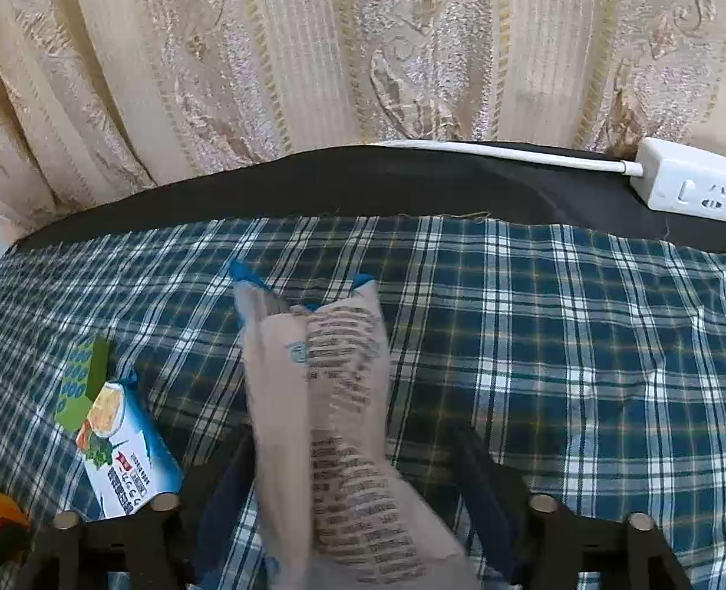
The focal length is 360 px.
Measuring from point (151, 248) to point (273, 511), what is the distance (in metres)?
0.247

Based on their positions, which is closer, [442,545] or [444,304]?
[442,545]

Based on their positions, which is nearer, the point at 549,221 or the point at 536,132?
the point at 549,221

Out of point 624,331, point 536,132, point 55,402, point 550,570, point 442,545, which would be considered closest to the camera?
point 550,570

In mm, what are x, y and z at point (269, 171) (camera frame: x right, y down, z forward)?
(-76, -103, 283)

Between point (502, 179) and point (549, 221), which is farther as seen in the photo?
point (502, 179)

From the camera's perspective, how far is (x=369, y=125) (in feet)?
0.824

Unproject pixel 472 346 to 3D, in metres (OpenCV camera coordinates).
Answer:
(0.046, 0.021, 0.147)

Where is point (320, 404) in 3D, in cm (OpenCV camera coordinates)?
(-1.2, 3.1, 9.9)

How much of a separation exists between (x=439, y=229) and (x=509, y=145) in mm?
100

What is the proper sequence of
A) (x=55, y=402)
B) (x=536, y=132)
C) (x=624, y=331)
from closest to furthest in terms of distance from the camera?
(x=624, y=331) → (x=55, y=402) → (x=536, y=132)

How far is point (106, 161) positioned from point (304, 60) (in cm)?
23.8

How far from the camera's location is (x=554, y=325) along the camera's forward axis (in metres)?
0.146

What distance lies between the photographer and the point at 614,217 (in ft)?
0.610

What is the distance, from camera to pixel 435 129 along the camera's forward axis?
24.3cm

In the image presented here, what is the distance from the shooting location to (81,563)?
0.042 meters

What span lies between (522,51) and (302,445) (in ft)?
0.812

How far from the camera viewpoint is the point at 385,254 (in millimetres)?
194

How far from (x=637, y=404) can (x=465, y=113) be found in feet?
0.687

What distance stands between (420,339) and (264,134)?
0.220m

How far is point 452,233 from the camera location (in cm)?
19.6

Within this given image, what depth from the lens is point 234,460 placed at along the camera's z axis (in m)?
0.087

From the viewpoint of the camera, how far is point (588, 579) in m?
0.075
